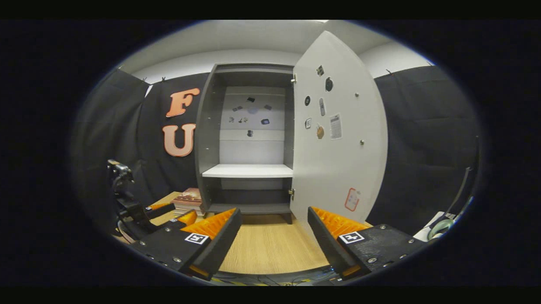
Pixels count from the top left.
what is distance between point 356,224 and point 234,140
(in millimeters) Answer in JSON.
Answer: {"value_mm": 838}
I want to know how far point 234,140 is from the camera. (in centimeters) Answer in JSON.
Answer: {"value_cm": 85.0}
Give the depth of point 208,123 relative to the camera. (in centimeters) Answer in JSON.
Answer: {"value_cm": 59.9}
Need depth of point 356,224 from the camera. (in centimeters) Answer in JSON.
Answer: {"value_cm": 8.3}
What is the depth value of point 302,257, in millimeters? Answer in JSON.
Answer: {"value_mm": 301}
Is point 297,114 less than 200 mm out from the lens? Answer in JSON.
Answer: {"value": false}
